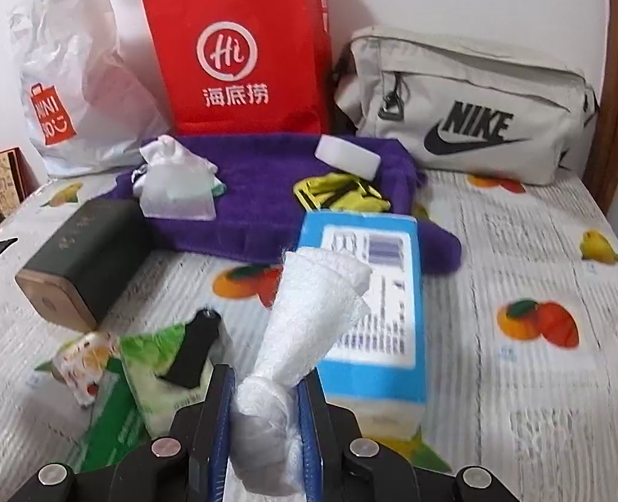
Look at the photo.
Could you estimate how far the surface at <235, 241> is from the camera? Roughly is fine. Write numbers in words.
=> thirty-three centimetres
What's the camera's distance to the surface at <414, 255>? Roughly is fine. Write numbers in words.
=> twenty-five centimetres
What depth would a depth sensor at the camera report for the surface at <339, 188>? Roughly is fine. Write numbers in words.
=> thirty-nine centimetres
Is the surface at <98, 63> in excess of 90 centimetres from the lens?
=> nope
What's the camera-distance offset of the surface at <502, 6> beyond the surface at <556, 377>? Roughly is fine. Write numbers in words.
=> twenty centimetres
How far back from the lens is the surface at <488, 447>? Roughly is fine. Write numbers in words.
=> twenty centimetres
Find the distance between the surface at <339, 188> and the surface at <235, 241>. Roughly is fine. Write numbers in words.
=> thirteen centimetres
